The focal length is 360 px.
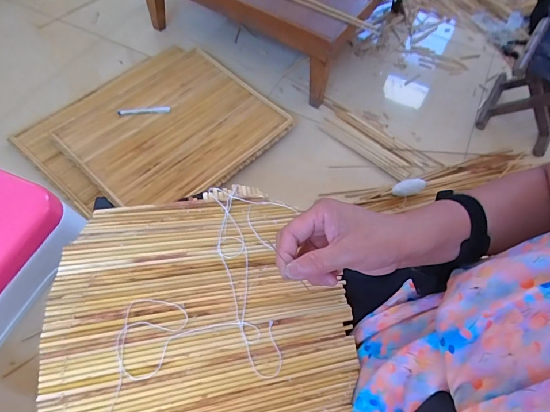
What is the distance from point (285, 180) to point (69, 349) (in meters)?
0.64

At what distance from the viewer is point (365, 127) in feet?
3.27

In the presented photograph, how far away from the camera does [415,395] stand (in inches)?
11.48

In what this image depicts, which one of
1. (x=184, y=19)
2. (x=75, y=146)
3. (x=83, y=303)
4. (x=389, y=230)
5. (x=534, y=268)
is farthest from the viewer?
(x=184, y=19)

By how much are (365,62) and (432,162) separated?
16.24 inches

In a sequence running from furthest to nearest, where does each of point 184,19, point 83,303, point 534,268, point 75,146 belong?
point 184,19, point 75,146, point 83,303, point 534,268

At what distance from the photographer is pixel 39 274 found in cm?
38.6

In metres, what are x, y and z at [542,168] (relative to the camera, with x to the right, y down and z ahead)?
(0.283, -0.040, 0.374)

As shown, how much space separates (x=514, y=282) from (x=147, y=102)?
0.94 meters

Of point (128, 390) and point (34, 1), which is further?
point (34, 1)

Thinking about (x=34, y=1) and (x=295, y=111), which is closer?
(x=295, y=111)

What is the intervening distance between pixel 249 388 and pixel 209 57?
938mm

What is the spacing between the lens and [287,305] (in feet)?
1.21

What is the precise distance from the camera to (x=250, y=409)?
326 millimetres

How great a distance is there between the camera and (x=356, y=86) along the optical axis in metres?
1.07

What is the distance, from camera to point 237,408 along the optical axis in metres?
0.33

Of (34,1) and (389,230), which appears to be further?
(34,1)

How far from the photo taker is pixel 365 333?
387mm

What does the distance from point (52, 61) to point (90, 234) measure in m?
1.02

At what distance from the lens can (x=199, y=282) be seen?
1.188ft

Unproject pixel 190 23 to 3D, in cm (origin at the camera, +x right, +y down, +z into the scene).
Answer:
(-24.9, -54.2, 108.7)

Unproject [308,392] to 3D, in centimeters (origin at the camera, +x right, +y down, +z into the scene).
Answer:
(3.2, 17.8, 34.3)

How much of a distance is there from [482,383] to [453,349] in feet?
0.10
